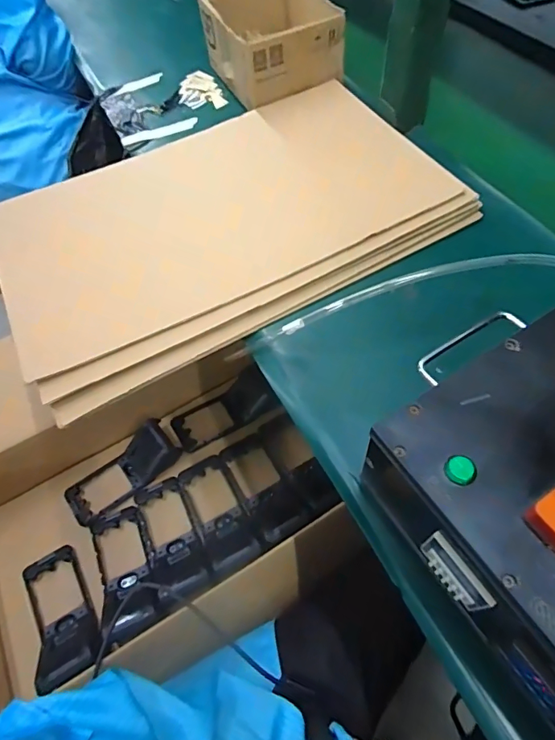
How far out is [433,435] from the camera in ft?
0.937

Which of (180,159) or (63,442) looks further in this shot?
(63,442)

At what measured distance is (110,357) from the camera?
445 mm

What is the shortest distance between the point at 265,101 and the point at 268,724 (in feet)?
2.419

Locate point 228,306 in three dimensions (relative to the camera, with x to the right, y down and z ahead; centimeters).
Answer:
(-5.1, -6.7, 47.0)

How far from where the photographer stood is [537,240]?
489 millimetres

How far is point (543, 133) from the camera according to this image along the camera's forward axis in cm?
58.9

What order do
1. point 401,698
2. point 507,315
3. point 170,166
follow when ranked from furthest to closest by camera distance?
point 401,698 > point 170,166 > point 507,315

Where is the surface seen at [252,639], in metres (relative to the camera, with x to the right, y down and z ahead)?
(-0.030, 0.314, 0.528)

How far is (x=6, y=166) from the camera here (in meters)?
0.861

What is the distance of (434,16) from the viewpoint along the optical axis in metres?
0.501

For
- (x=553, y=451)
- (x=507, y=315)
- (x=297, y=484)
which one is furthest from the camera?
(x=297, y=484)

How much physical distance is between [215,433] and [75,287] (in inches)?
12.32

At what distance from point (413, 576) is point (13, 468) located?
604mm

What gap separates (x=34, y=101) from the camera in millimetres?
845

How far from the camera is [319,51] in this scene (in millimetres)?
623

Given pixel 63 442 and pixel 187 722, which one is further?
pixel 63 442

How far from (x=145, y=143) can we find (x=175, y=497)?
53.2cm

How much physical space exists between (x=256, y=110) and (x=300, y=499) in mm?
559

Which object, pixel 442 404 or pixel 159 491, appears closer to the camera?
pixel 442 404

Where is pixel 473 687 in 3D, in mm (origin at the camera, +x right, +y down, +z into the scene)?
(131, 212, 303)

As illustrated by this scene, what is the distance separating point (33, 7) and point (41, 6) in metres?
0.025

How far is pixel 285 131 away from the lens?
65.9cm
